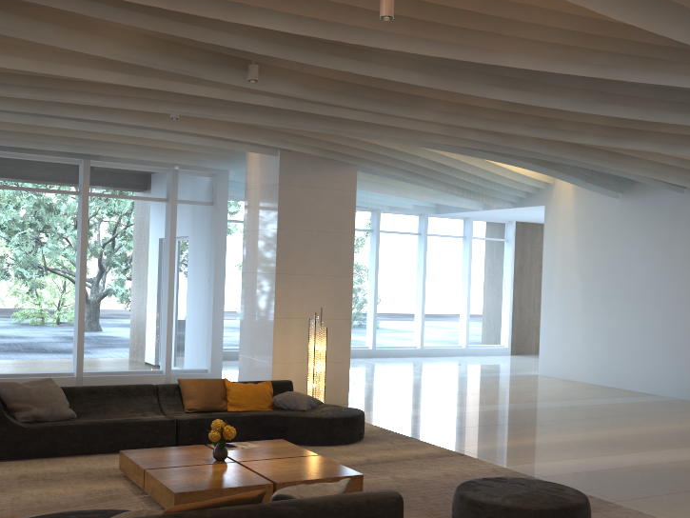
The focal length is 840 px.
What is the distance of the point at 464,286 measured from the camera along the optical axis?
2135cm

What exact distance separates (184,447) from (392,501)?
341 cm

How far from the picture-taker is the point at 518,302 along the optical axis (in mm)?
22023

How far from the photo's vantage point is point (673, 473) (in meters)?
8.37

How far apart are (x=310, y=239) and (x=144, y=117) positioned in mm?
3224

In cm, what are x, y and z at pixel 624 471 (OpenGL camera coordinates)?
(282, -215, -839)

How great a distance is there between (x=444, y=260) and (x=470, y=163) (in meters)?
7.24

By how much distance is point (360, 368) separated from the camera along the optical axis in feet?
57.3

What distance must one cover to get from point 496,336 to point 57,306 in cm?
1236

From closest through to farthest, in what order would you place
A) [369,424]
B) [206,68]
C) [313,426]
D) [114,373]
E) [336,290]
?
[206,68] → [313,426] → [369,424] → [336,290] → [114,373]

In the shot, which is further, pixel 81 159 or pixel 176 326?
pixel 176 326

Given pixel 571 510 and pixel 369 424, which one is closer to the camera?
pixel 571 510

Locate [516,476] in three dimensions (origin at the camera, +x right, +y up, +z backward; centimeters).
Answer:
(163, -207, -796)

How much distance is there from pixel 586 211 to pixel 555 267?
4.44ft

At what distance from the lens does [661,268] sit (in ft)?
48.2

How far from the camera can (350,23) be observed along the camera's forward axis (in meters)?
5.84

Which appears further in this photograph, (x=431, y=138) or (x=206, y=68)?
(x=431, y=138)

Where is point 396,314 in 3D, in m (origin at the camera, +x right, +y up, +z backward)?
(1.25, -1.36, -20.48)

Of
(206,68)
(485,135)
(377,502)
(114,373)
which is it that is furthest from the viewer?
(114,373)

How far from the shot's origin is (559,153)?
10.8m

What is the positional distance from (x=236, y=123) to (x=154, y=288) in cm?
432

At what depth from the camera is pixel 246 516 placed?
14.7 ft

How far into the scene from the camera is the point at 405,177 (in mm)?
13660
